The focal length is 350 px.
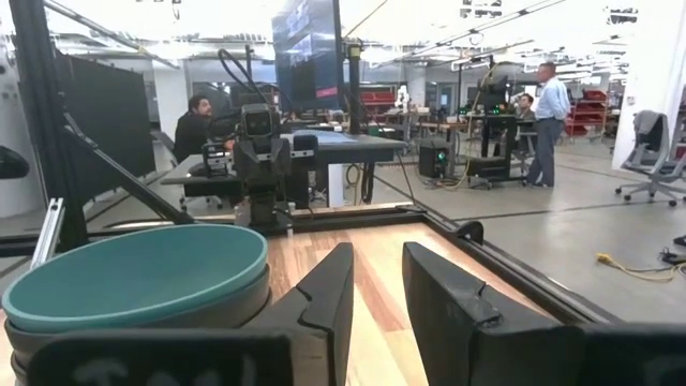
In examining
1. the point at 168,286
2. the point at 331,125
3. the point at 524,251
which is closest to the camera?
the point at 168,286

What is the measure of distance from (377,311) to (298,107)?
943 mm

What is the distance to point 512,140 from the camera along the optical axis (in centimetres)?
452.0

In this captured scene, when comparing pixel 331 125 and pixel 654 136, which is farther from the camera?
pixel 654 136

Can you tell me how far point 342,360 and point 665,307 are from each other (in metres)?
2.700

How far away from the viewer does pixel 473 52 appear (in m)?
5.281

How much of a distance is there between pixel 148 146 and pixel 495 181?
469.8 cm

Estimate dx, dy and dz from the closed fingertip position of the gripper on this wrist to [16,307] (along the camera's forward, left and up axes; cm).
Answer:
(7.5, 18.6, -4.2)

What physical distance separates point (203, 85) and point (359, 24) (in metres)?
2.440

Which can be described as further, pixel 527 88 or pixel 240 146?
pixel 527 88

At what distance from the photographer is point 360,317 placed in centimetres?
44.9

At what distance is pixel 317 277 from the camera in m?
0.078

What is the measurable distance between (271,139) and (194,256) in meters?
0.320

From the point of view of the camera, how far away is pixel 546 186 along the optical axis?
462.5 centimetres

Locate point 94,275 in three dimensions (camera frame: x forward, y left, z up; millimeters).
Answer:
(251, 182, -59)

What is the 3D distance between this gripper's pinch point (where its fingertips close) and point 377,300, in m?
0.403

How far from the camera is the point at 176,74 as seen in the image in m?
4.888

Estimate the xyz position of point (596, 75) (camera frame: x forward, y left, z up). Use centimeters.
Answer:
(529.7, -388.9, 183.3)

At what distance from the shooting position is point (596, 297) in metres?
2.071

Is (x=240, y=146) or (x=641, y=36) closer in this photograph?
(x=240, y=146)

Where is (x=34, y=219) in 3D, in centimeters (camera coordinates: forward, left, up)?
(331.7, 298.0, -23.7)

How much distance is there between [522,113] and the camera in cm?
446.1

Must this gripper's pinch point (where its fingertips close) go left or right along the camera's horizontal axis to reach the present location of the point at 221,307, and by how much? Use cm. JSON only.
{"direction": "left", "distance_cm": 7.8}

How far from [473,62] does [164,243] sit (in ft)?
18.561

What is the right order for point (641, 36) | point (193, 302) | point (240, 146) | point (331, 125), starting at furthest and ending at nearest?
point (641, 36), point (331, 125), point (240, 146), point (193, 302)

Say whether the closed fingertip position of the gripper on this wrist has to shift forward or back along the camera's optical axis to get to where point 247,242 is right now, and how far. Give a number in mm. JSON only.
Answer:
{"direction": "forward", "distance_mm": 169}

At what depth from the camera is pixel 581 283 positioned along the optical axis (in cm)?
222.9
